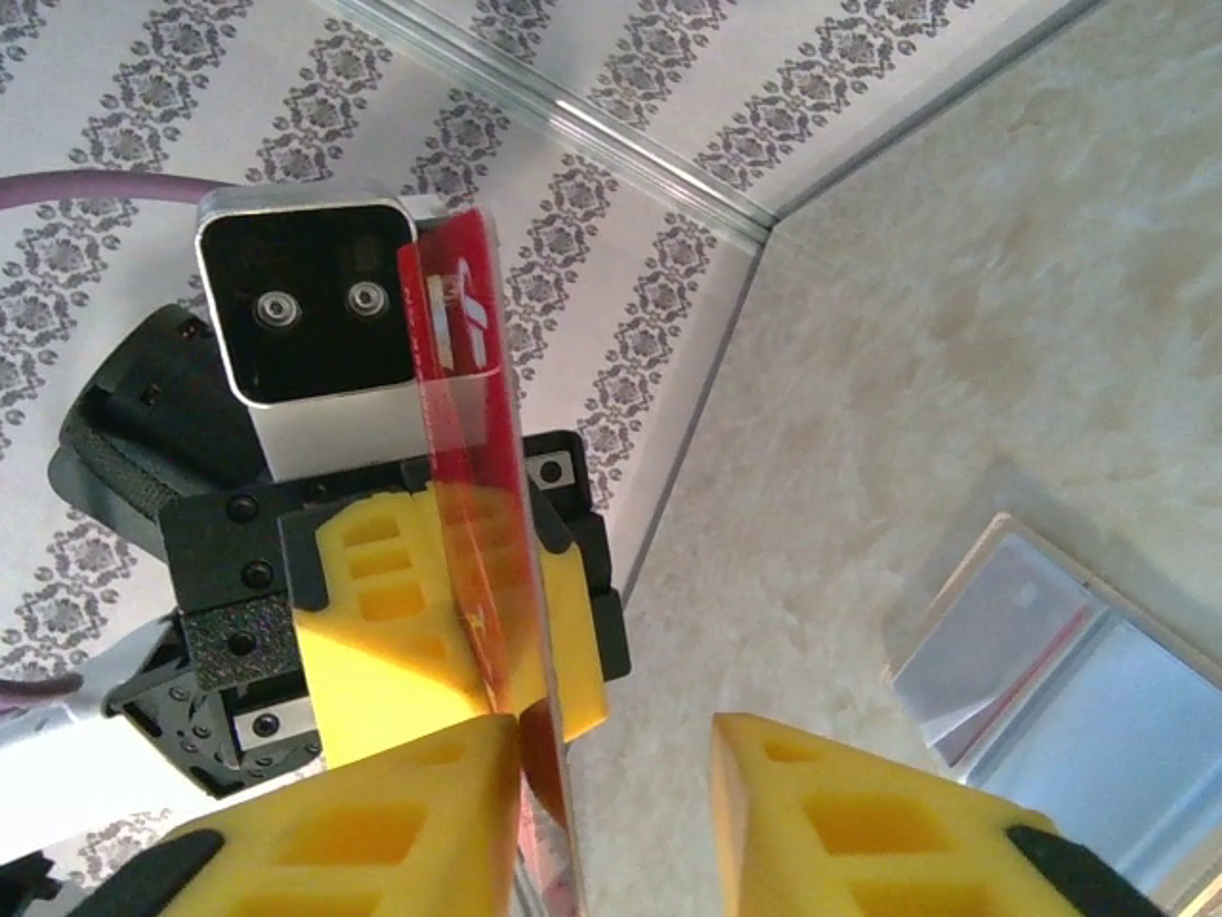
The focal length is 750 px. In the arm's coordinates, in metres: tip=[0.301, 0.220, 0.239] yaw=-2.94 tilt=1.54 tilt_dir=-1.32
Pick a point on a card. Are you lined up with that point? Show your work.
Card: at (474, 461)
Spot straight below the gripper: right of the picture
Error right in the picture: about 0.021 m (measured parallel to the ground, though from here the point appears left of the landing spot)
Error up in the picture: about 0.015 m
Picture right, in the arm's axes = (cos(yaw), sin(yaw)) = (cos(-2.94), sin(-2.94)) = (-0.980, -0.200)
Picture up, in the arm's axes = (-sin(yaw), cos(yaw)) = (0.200, -0.980)
Move = error right * picture right + error up * picture up = 0.021 * (-0.980, -0.200) + 0.015 * (0.200, -0.980) = (-0.018, -0.019) m
New position = tip + move = (0.301, 0.220) + (-0.018, -0.019) = (0.283, 0.201) m
Distance to move = sqrt((-0.018)^2 + (-0.019)^2) = 0.026 m
Lined up (within 0.02 m)? 0.026 >= 0.02, so no
